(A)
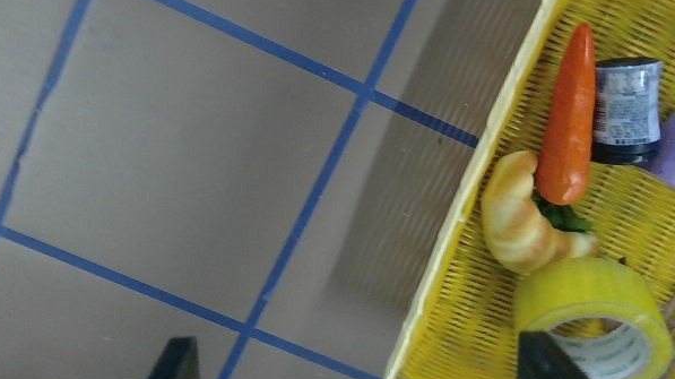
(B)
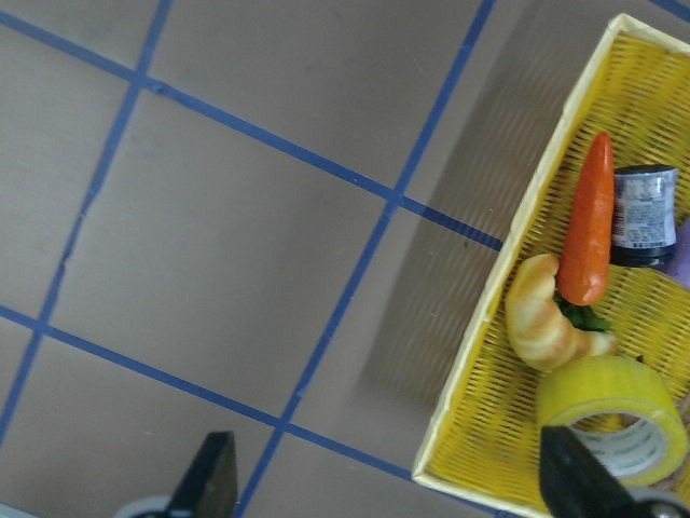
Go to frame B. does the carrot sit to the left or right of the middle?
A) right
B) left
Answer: A) right
